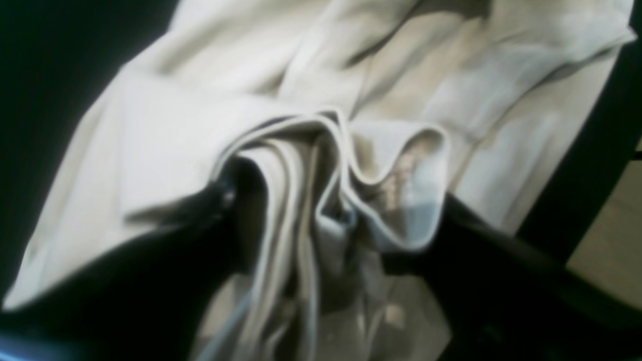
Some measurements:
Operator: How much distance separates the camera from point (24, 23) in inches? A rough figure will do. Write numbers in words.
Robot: six inches
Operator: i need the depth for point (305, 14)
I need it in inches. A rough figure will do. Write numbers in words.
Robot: six inches
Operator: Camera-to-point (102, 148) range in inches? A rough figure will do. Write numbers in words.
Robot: five inches
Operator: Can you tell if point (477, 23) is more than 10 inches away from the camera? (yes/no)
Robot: no
